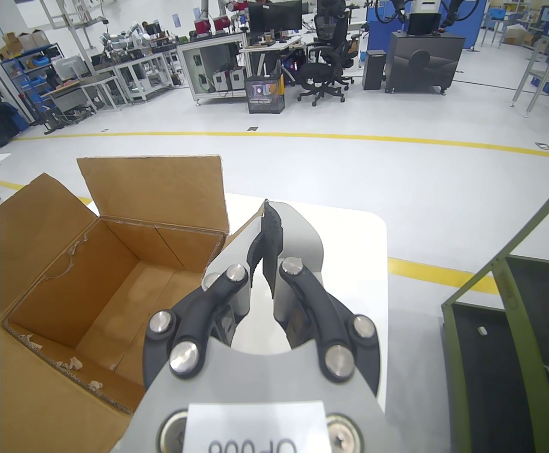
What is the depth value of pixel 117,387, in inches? around 10.2 in
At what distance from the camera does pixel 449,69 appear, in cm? around 242.1 cm
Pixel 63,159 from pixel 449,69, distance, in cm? around 540.7 cm
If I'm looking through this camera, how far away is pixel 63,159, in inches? around 108.3 in
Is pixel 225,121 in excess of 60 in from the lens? yep
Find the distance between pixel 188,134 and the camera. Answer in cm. around 267.8 cm
